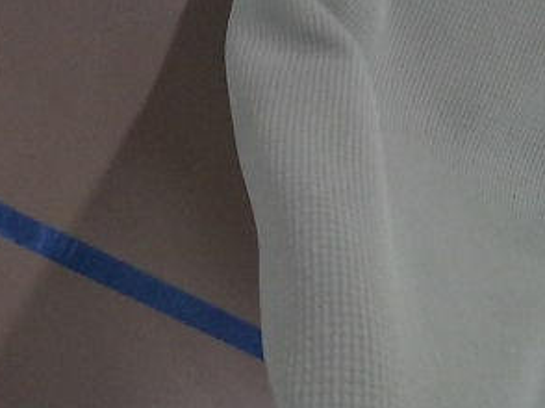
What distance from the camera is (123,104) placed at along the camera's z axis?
28.5cm

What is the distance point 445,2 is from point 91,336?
0.160 meters

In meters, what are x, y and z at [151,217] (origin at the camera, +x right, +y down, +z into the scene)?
(-0.041, 0.005, 0.289)

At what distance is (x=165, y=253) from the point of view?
0.291m

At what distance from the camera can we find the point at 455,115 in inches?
10.77

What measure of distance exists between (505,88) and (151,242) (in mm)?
126

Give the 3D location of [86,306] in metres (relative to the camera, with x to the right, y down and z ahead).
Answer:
(-0.062, 0.034, 0.287)

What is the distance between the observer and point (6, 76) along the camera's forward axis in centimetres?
27.9

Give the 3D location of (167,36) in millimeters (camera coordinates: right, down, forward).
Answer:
(-34, -55, 284)

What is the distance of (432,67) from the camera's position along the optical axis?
0.277m

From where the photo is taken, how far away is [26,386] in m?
0.286

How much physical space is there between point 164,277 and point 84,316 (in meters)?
0.029

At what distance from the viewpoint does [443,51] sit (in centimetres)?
27.8

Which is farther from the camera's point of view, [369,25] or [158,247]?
[158,247]

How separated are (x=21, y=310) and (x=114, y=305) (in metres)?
0.030

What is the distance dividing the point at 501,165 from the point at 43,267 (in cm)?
15.2

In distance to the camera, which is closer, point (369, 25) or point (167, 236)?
point (369, 25)

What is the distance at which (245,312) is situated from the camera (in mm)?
297

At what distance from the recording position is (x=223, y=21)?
28.3 centimetres

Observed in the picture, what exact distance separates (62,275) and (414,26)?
14.1 centimetres
